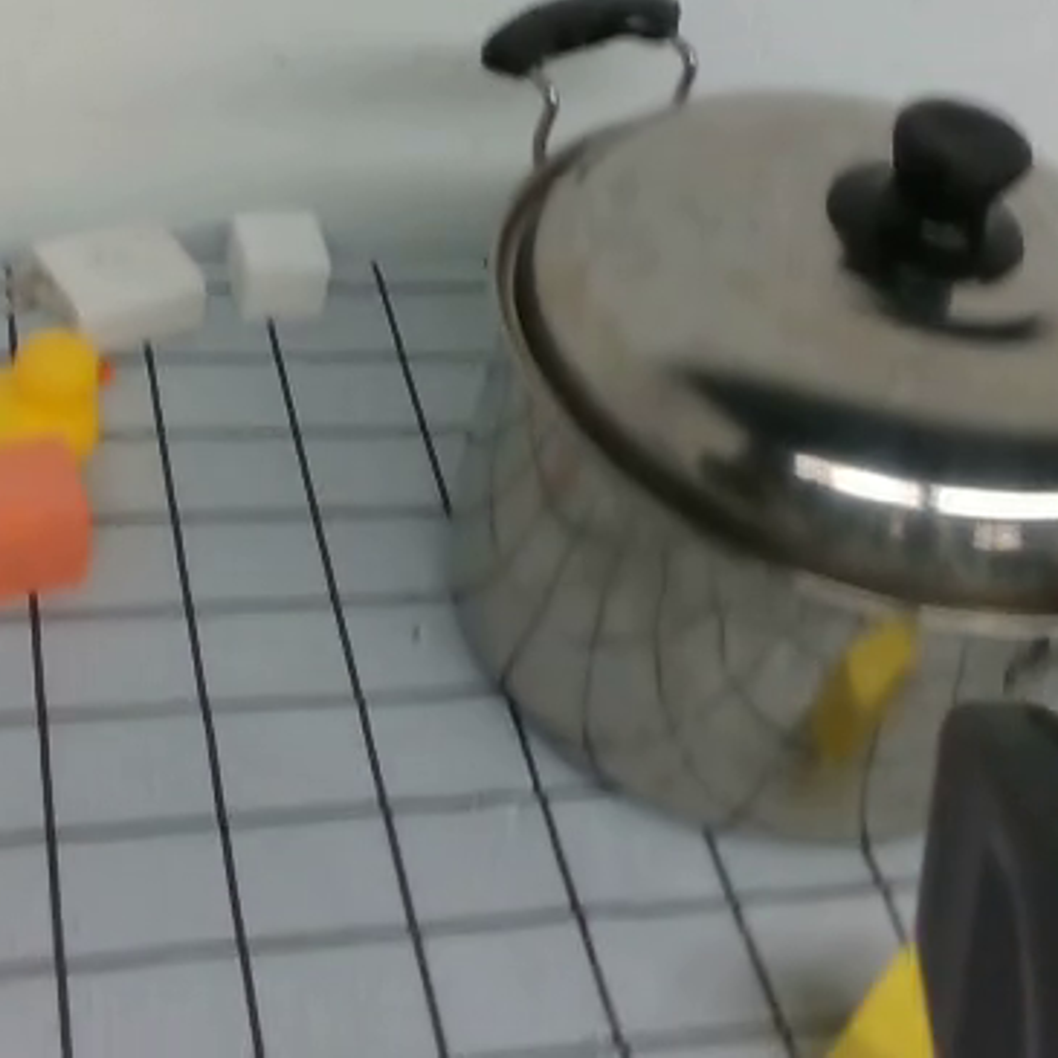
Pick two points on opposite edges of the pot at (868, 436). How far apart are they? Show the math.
Real size: about 22.4 cm
Edge pixels: (834, 836), (883, 101)
Size in pixels = sqrt((883 - 834)^2 + (836 - 101)^2) = 737 px
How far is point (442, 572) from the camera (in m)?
0.596
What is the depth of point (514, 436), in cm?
51.5
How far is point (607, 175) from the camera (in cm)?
52.3
